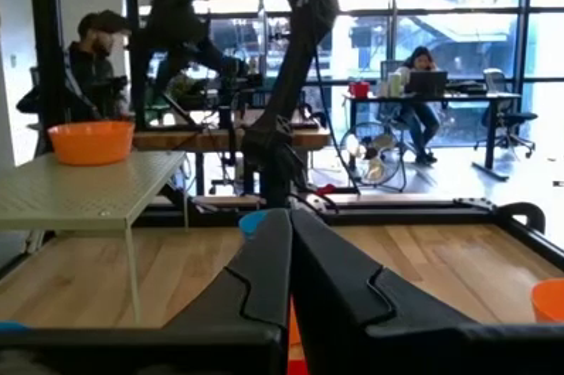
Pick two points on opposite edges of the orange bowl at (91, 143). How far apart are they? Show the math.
Real size ~ 10.5 cm
Edge pixels: (53, 143), (131, 143)
Apparent size = 131 - 53 = 78 px
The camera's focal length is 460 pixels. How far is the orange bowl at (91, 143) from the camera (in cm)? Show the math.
Depth = focal length * real size / apparent size = 460 * 10.5 / 78 = 61.9 cm
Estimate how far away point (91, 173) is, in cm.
58.4
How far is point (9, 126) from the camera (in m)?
3.37
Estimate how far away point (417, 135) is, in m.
4.08
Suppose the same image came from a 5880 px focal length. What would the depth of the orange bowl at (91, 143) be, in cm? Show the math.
Depth = focal length * real size / apparent size = 5880 * 10.5 / 78 = 791.5 cm
